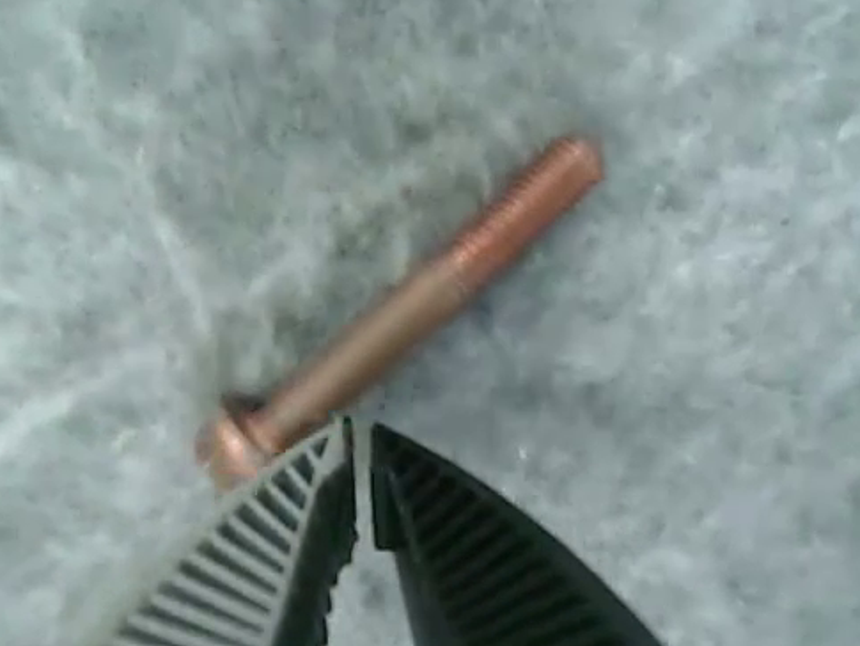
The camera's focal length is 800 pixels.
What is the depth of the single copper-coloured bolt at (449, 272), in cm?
12.6
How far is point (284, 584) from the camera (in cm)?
9.2
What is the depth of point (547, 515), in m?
0.14
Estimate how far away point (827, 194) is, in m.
0.12
